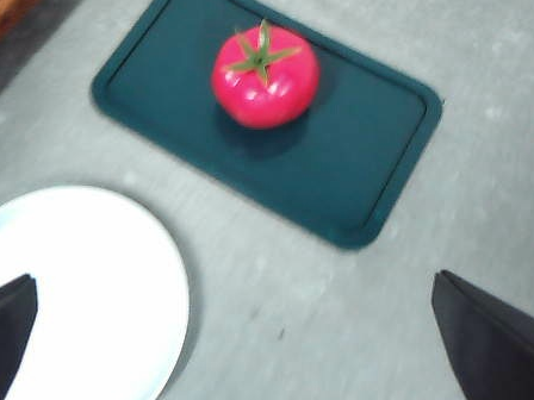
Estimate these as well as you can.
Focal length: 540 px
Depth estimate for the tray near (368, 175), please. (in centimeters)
About 42.9 cm
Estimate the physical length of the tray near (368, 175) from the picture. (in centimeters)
About 26.5 cm
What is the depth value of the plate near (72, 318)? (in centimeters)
About 39.7 cm
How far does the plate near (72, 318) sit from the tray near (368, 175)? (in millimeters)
About 252 mm
